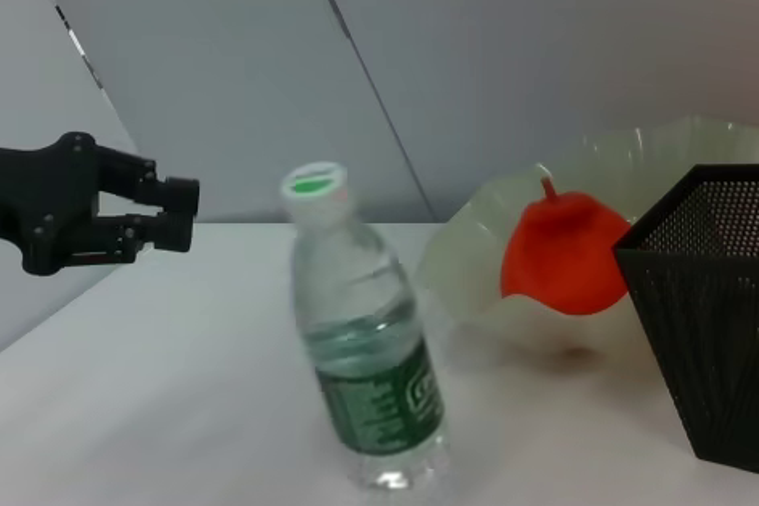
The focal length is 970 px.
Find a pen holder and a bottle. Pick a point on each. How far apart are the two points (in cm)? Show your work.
Pen holder: pixel (689, 256), depth ≈ 38.1 cm
Bottle: pixel (357, 315), depth ≈ 45.9 cm
Offset in the image plane ≈ 12.6 cm
Depth offset = 45.9 - 38.1 = 7.8 cm
Total distance = sqrt(offset in the image plane^2 + depth offset^2) = sqrt(12.6^2 + 7.8^2) = 14.8 cm
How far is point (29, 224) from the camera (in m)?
0.486
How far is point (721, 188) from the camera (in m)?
0.442
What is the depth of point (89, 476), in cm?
68.5
